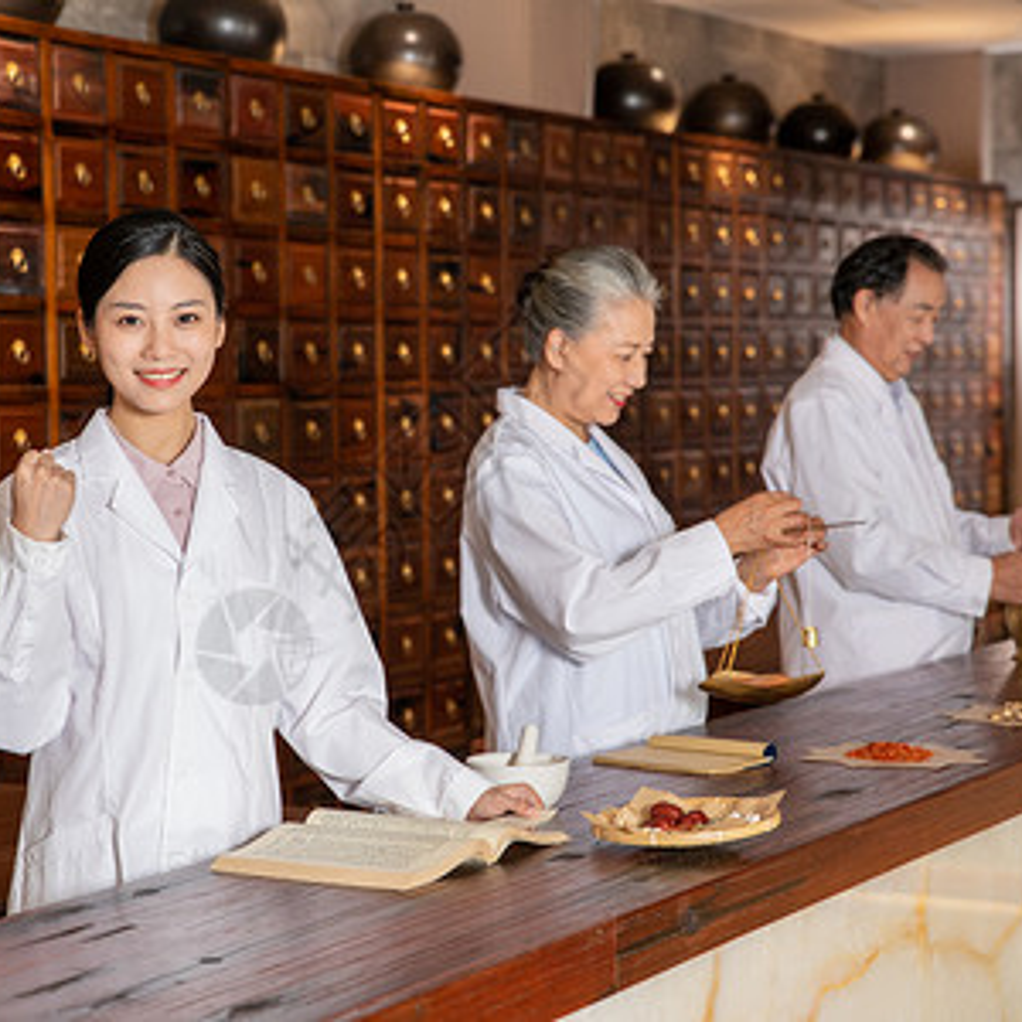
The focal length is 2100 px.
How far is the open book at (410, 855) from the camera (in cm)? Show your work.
Edges: (255, 837), (559, 846)
Physical size ≈ 32.7 cm
Apparent size = √((559 - 255)² + (846 - 837)²) = 304 px
Distance from the camera = focal length × physical size / apparent size = 2100 × 32.7 / 304 = 225.9 cm
